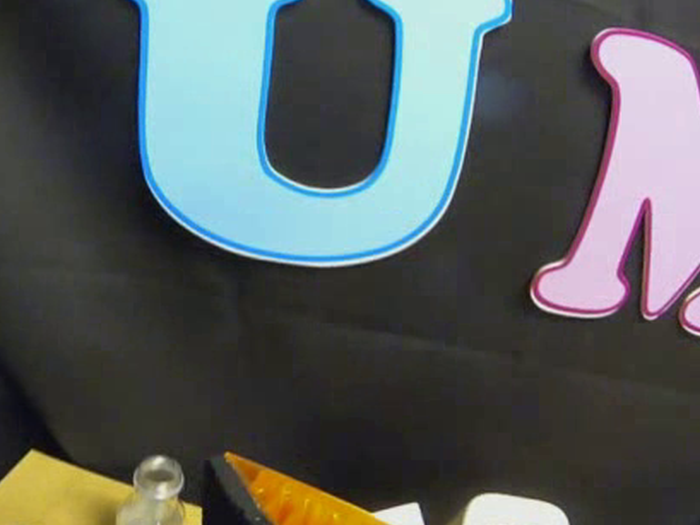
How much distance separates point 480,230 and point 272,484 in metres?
0.38

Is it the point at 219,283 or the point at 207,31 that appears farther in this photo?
the point at 219,283

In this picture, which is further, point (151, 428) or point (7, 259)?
point (151, 428)

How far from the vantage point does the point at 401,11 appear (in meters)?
0.41

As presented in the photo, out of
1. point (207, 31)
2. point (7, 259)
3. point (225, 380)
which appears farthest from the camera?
point (225, 380)

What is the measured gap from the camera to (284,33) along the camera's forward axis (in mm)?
408

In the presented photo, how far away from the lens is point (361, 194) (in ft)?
1.52

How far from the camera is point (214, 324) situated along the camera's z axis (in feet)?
1.66

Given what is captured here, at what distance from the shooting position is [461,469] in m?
0.58

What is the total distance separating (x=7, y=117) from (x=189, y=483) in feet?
1.61

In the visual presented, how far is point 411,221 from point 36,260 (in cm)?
35.0

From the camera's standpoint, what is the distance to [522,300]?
50.8cm

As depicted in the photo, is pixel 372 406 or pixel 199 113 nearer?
pixel 199 113

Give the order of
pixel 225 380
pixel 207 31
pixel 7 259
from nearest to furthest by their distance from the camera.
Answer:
pixel 207 31 < pixel 7 259 < pixel 225 380

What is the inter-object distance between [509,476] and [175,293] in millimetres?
464

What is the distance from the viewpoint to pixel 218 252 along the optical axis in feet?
1.58

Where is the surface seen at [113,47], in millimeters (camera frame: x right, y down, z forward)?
(-185, -211, 400)

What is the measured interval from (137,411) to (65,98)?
1.214ft

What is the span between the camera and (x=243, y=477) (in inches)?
5.72

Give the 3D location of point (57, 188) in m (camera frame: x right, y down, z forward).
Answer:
(-0.260, -0.077, 0.436)

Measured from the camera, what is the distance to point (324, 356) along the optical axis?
519 millimetres

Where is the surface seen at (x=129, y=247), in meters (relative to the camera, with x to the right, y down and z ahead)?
(-0.201, -0.016, 0.470)

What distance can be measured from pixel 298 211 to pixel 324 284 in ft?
0.26
